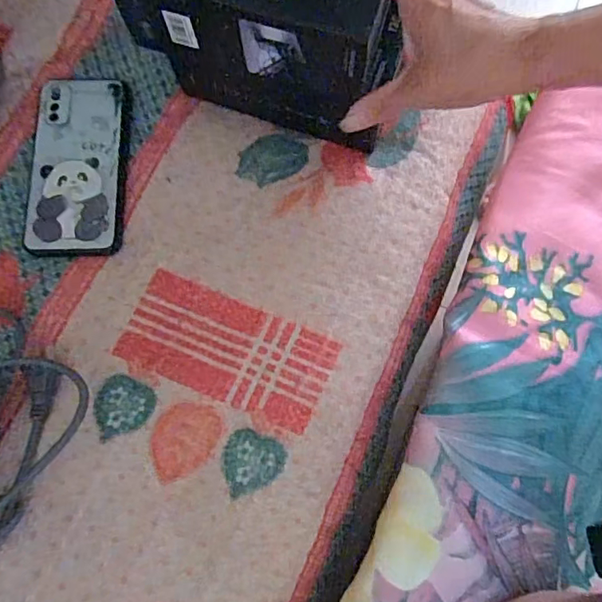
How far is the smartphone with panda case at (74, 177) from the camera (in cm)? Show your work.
Endpoints: (81, 79), (70, 254)
Actual size ≈ 15.0 cm
Size in the image = √((81 − 70)² + (254 − 79)²) = 175 px
Focal length ≈ 530 px
Distance = focal length × actual size ÷ size in the image = 530 × 15.0 ÷ 175 = 45.4 cm
